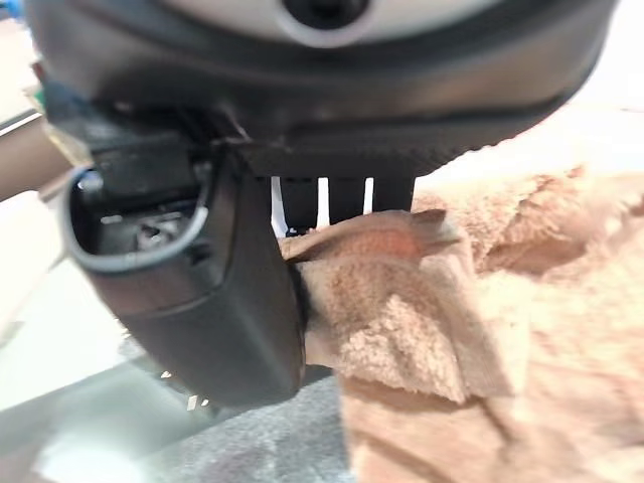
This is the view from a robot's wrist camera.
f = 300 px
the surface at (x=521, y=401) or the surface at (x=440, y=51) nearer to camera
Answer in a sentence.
Of the surface at (x=521, y=401) and the surface at (x=440, y=51), nearest the camera position is the surface at (x=440, y=51).
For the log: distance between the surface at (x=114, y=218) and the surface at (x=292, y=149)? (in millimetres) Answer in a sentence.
The vector from the surface at (x=114, y=218) to the surface at (x=292, y=149) has a length of 37 mm.
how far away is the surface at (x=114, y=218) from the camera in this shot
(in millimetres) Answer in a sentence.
By my estimate, the surface at (x=114, y=218) is 60 mm from the camera.
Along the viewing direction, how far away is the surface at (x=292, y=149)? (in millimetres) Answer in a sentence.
The image puts the surface at (x=292, y=149) at a depth of 61 mm.
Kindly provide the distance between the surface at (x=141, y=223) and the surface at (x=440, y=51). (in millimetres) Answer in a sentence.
The actual distance between the surface at (x=141, y=223) and the surface at (x=440, y=51) is close to 59 mm.
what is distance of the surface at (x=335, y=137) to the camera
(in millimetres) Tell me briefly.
The camera depth at the surface at (x=335, y=137) is 57 mm.
